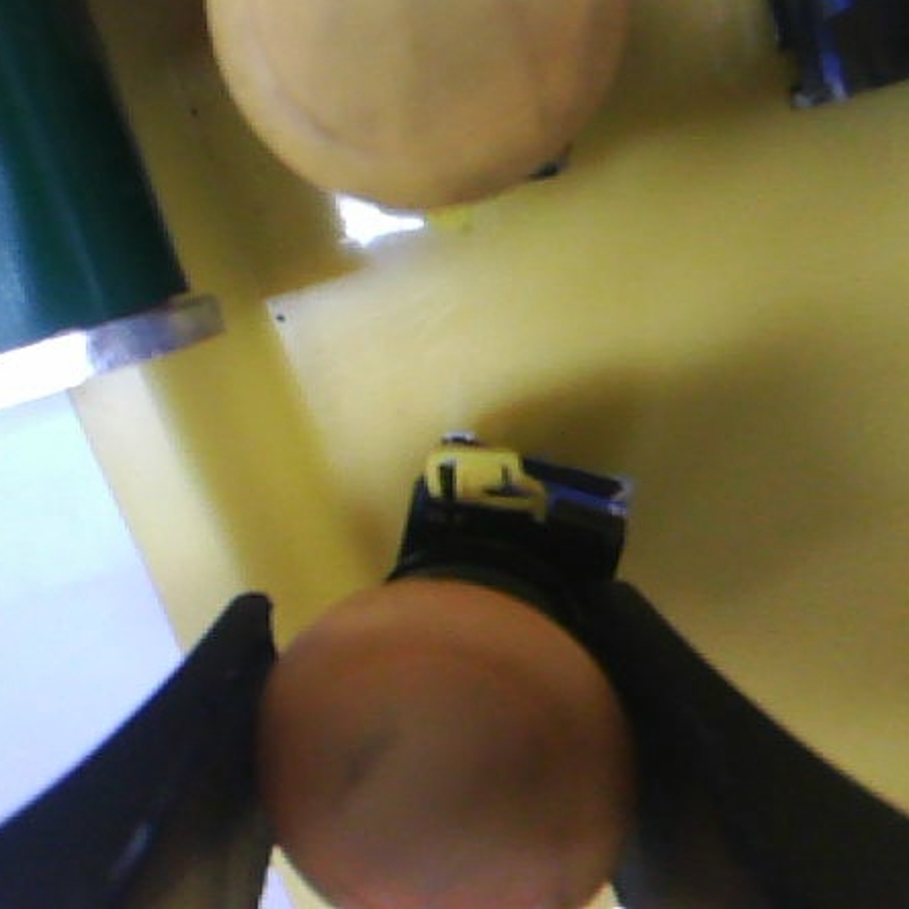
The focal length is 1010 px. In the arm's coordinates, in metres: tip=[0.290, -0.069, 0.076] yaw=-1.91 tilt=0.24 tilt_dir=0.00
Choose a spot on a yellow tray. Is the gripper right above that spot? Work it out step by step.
Yellow tray: pixel (795, 320)
Going straight down, the gripper lands at: (449, 670)
Gap right in the picture ≈ 0.054 m
Gap up in the picture ≈ 0.035 m
Picture right, in the arm's axes = (cos(yaw), sin(yaw)) = (cos(-1.91), sin(-1.91)) = (-0.333, -0.943)
Picture up, in the arm's axes = (-sin(yaw), cos(yaw)) = (0.943, -0.333)
Move = gap right · picture right + gap up · picture up = 0.054 · (-0.333, -0.943) + 0.035 · (0.943, -0.333) = (0.015, -0.063) m
Goal = tip + move = (0.290, -0.069) + (0.015, -0.063) = (0.305, -0.132) m
Length of the move = √(0.015² + (-0.063)²) = 0.065 m
Lined up (within 0.02 m)? 0.065 ≥ 0.02, so no
